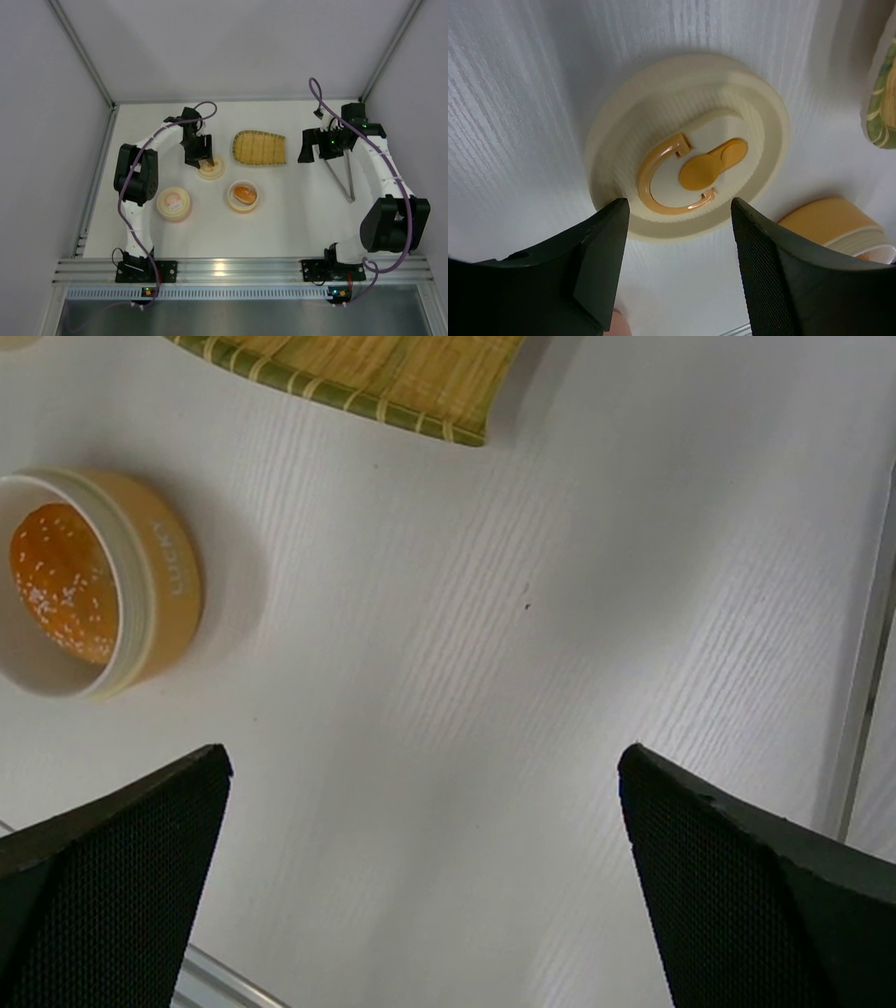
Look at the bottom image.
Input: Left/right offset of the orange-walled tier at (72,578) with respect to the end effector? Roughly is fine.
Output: The off-center distance of the orange-walled tier at (72,578) from the gripper centerline is 16 centimetres to the left.
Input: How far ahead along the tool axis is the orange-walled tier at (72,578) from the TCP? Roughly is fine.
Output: The along-axis distance from the fingertips to the orange-walled tier at (72,578) works out to 14 centimetres.
